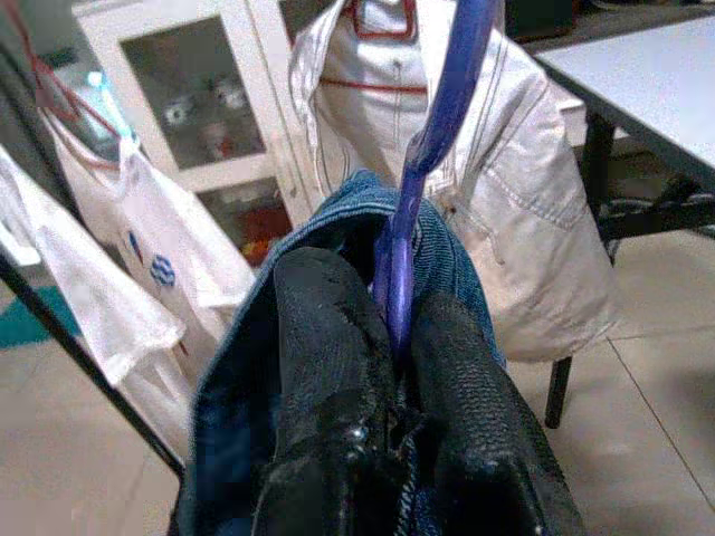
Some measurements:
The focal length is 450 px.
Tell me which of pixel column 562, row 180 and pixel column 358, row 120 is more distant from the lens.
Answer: pixel column 358, row 120
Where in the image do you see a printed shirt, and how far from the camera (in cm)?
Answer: column 144, row 268, 60 cm
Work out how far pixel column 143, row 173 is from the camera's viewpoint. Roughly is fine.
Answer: 46 cm
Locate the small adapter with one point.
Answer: I don't see a small adapter.
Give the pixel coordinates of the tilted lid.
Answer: This photo doesn't show any tilted lid.
